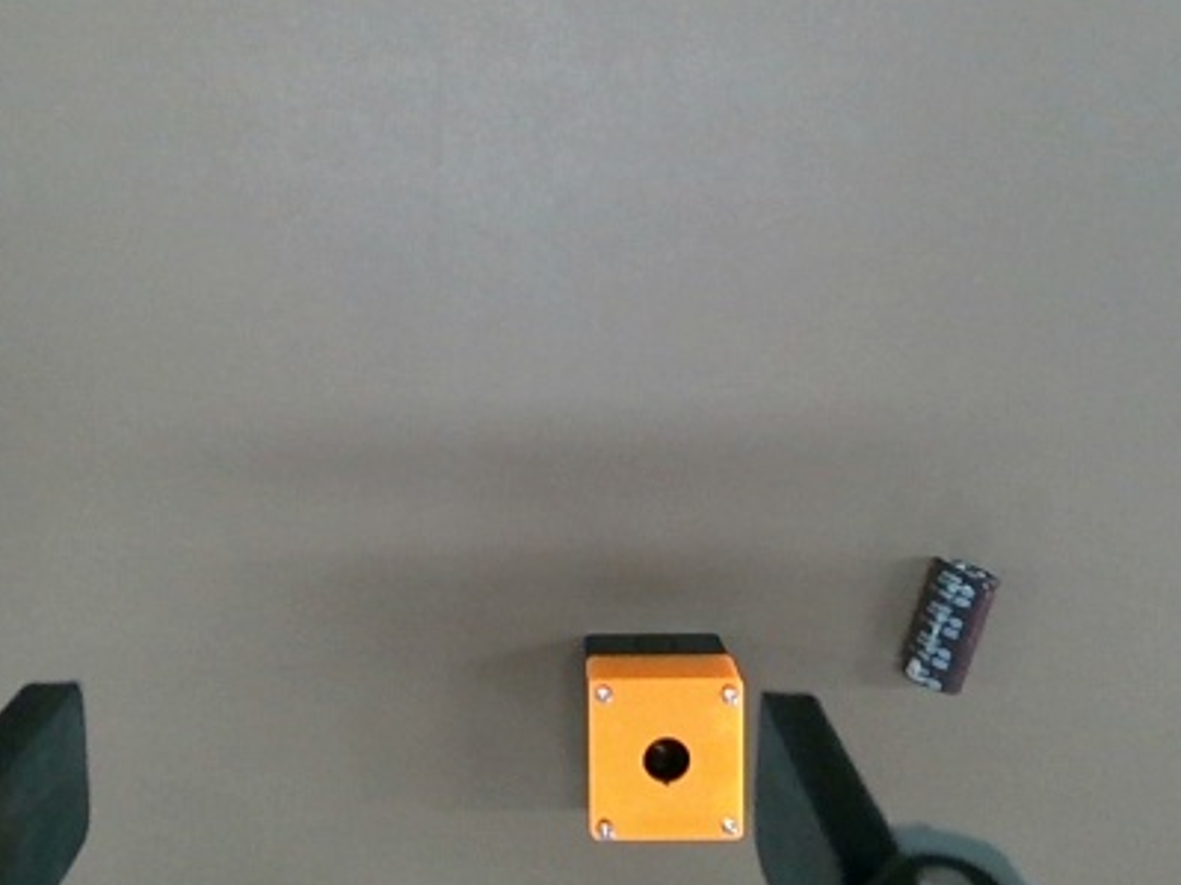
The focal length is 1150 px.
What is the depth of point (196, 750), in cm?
60.6
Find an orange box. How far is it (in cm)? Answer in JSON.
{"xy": [661, 691], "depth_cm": 54.6}
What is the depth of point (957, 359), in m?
0.584
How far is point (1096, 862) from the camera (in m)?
0.599
